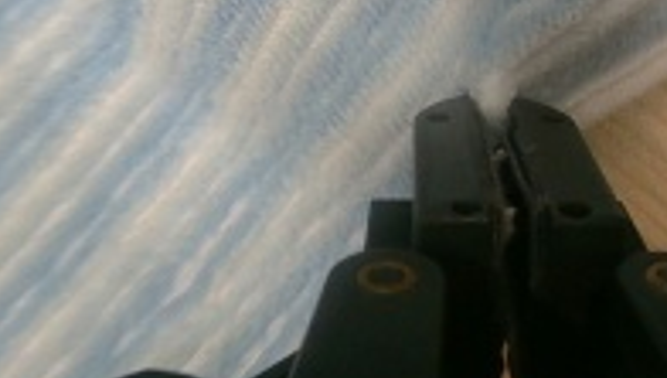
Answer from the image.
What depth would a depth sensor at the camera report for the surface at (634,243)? about 7.6 centimeters
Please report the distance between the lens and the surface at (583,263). about 7.6 centimeters
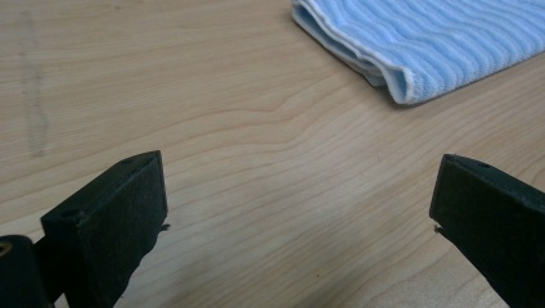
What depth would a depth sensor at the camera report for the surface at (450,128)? about 17.5 centimeters
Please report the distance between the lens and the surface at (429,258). about 12.6 centimeters
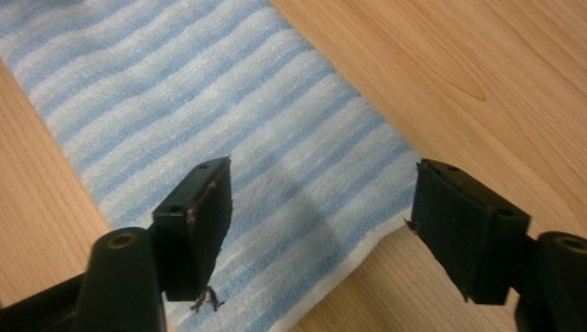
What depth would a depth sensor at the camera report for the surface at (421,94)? about 17.7 centimeters
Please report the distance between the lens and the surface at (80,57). about 16.9 centimeters
